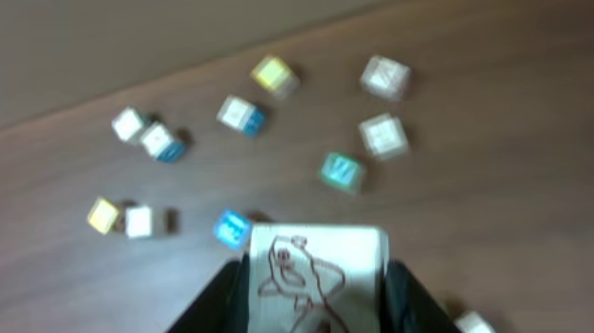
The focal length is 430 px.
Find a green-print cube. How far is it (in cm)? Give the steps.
Pixel: (342, 171)
Edge pixels: (323, 165), (361, 178)
Size in pixels = sqrt((361 - 323)^2 + (178 - 165)^2) = 40 px
Physical size: about 3.8 cm
Distance = focal length * physical size / size in pixels = 430 * 3.8 / 40 = 40.9 cm
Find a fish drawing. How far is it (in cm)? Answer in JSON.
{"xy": [304, 281], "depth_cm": 8.7}
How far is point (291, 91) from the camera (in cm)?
48.8
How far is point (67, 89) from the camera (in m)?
0.55
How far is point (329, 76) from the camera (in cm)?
48.8
